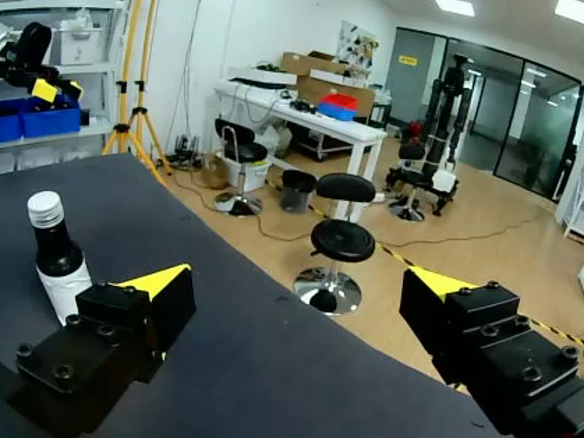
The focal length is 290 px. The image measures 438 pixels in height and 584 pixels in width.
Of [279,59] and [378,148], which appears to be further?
[279,59]

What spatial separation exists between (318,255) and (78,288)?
156.8cm

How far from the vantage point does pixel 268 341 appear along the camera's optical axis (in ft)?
1.239

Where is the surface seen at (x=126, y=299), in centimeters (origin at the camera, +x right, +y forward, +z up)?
(-4.9, 7.5, -2.5)

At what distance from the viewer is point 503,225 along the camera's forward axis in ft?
8.127

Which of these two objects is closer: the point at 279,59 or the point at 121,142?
the point at 121,142

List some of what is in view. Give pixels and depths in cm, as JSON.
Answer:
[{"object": "bottle", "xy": [62, 267], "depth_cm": 24.9}]

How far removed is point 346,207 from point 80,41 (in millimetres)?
1995

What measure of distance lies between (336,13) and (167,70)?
2.376m

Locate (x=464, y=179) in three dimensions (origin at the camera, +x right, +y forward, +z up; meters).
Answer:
(2.429, 3.598, 0.484)

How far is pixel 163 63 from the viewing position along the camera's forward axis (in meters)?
2.009

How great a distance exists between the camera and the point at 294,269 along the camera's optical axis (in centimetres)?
165.0

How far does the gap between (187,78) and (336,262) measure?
6.529ft

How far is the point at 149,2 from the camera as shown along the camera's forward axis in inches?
61.45

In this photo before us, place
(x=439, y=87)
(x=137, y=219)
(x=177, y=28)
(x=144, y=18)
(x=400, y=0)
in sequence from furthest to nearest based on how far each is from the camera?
1. (x=400, y=0)
2. (x=439, y=87)
3. (x=177, y=28)
4. (x=144, y=18)
5. (x=137, y=219)

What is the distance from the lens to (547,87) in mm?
2887

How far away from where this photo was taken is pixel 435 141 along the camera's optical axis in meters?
2.537

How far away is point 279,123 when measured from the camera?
300.5 cm
